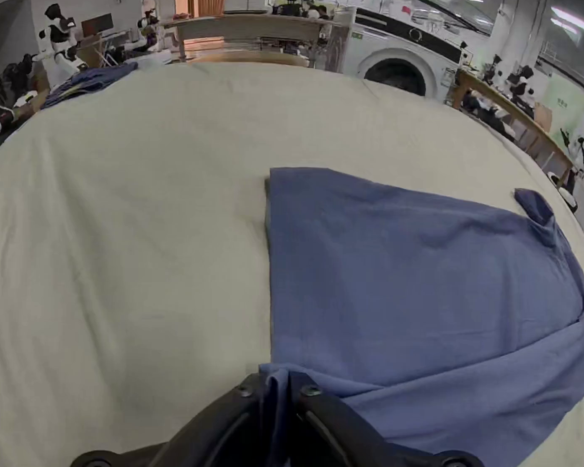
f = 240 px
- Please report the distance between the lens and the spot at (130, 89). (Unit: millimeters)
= 408
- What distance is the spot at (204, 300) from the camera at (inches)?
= 5.6
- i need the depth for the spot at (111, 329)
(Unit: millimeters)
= 117
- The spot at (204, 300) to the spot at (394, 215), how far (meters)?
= 0.180
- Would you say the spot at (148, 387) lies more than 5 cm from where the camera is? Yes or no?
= yes
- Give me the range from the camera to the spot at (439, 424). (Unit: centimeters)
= 11.5
